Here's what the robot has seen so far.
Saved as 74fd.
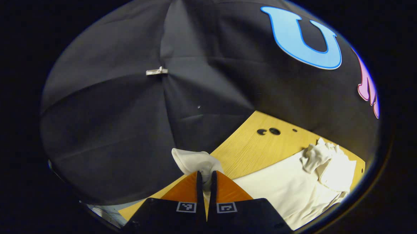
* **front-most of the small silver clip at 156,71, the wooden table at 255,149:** the wooden table
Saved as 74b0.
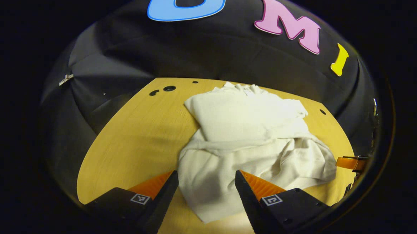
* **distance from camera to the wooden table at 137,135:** 238mm
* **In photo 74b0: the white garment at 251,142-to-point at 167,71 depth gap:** 263mm
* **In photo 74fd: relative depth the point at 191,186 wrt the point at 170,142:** -488mm
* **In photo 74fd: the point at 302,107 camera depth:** 362mm
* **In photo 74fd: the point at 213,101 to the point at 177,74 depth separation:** 80mm
